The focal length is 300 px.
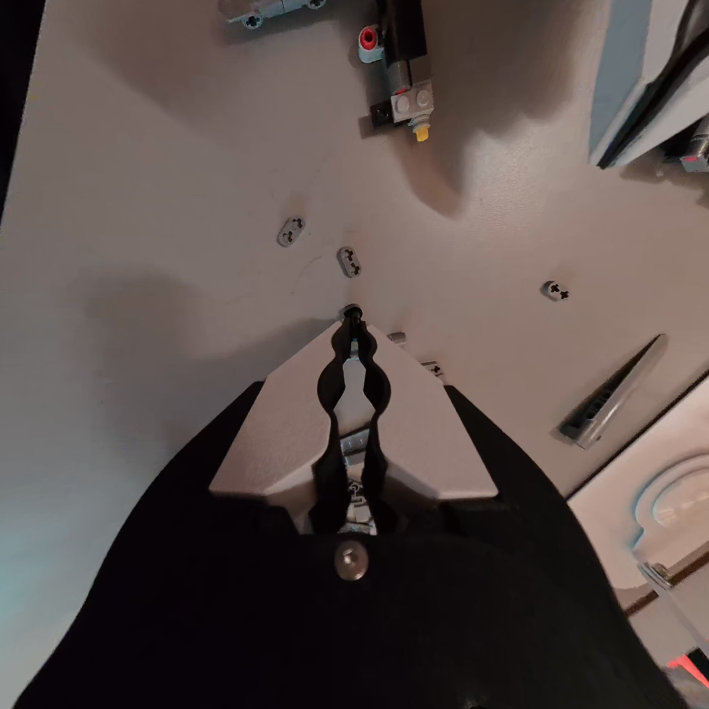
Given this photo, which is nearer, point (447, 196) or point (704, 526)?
point (447, 196)

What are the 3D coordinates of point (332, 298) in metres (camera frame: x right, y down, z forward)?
(-0.012, -0.030, 0.159)

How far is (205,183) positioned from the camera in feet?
0.437

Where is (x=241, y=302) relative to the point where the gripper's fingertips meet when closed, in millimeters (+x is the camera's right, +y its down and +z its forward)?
(-60, -12, 3)

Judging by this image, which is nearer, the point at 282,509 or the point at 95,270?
the point at 282,509

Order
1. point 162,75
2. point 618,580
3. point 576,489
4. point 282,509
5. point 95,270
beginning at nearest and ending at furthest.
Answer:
1. point 282,509
2. point 162,75
3. point 95,270
4. point 576,489
5. point 618,580

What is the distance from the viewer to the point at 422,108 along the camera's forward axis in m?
0.118

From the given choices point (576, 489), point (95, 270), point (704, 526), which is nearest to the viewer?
point (95, 270)

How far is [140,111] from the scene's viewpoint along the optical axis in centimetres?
12.1

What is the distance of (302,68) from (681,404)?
0.303m

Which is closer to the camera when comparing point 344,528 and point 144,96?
point 144,96

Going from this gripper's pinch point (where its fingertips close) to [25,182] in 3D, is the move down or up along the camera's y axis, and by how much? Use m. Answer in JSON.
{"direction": "up", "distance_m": 0.058}

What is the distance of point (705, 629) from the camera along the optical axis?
357 mm

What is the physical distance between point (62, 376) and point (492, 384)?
0.248 meters

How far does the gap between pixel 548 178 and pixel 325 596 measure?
0.188 meters

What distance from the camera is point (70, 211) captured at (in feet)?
0.433

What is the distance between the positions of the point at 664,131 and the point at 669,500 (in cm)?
28.4

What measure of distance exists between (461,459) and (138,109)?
0.176 m

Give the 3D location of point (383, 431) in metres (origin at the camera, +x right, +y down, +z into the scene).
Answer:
(0.007, 0.020, 0.078)

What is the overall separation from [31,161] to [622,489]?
0.411 metres

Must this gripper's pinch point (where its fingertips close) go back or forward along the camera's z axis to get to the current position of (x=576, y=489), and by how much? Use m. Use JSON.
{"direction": "forward", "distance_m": 0.084}

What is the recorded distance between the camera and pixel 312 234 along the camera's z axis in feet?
0.478

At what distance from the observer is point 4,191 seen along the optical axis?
0.133m

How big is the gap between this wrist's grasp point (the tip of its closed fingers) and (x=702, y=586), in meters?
0.481

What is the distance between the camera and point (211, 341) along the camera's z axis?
6.36 inches

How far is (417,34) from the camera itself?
108 mm

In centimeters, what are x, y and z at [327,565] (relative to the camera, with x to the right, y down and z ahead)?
(-0.4, 3.5, 4.9)
